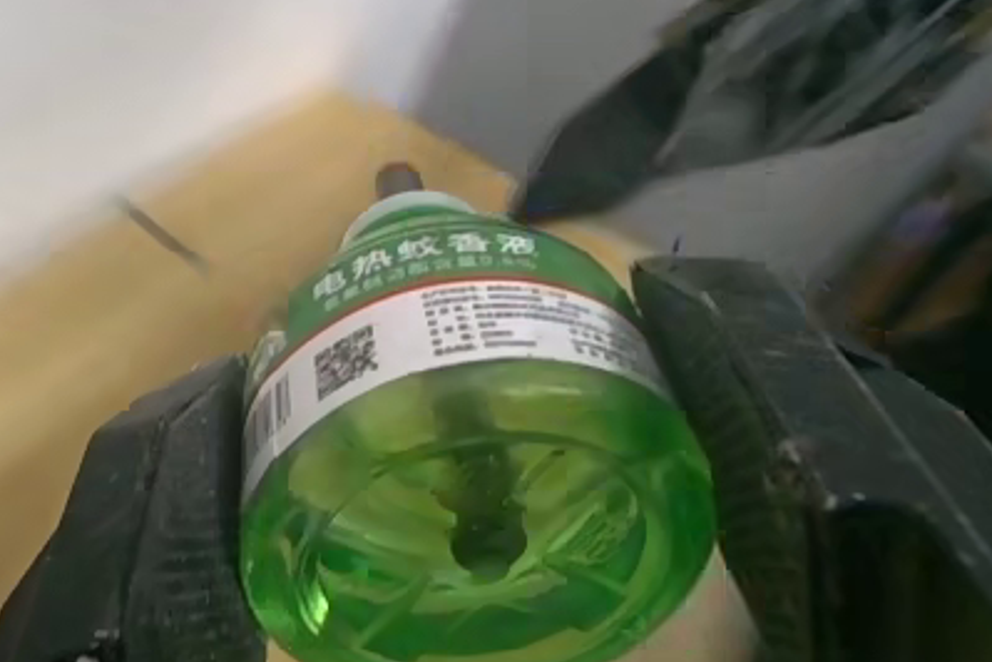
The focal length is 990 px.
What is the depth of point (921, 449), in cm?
6.5
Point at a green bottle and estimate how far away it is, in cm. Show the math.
Position in the image: (476, 508)
Endpoints: (268, 335), (667, 614)
Apparent span = sqrt((667 - 268)^2 + (614 - 335)^2) = 487 px
Physical span ≈ 4.6 cm
Depth = focal length * physical span / apparent span = 990 * 4.6 / 487 = 9.4 cm
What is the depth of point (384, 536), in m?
0.087
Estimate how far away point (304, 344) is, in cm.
8.9
